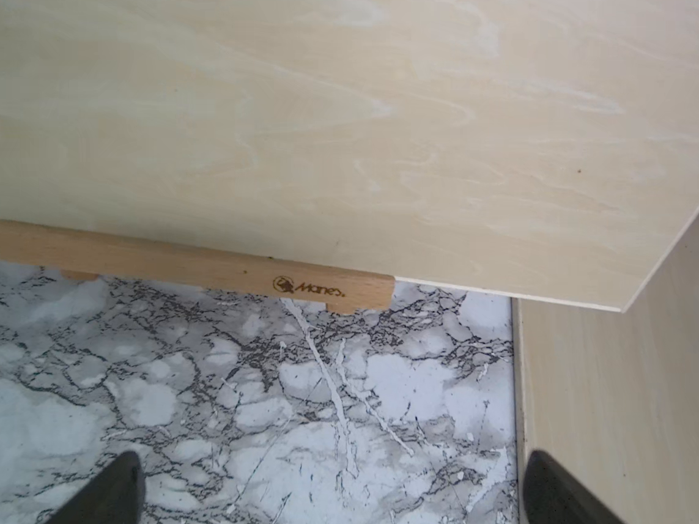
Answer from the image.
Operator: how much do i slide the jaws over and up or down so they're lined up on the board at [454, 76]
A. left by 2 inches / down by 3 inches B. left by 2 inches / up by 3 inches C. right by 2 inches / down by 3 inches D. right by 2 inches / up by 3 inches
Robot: D
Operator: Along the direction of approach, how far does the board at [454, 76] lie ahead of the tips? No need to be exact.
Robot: 4 inches
